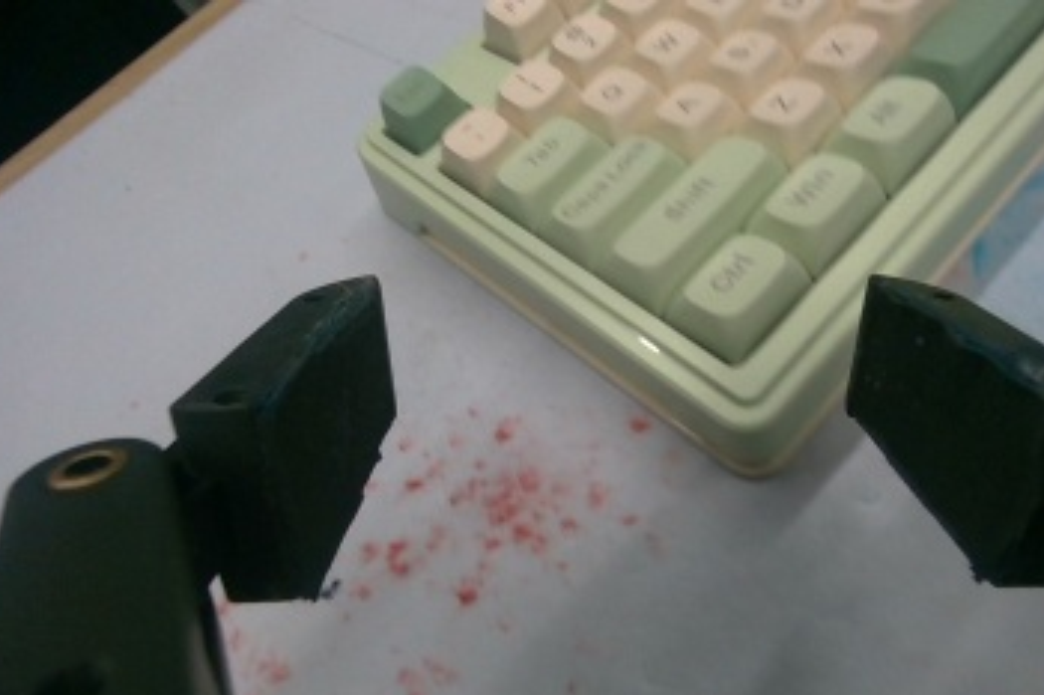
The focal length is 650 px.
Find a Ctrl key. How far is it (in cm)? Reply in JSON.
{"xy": [747, 284], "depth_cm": 11.5}
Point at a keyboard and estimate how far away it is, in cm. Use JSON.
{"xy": [669, 162], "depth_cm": 13.6}
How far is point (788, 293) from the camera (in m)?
0.12
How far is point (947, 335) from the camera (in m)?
0.08
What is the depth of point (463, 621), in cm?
12.9
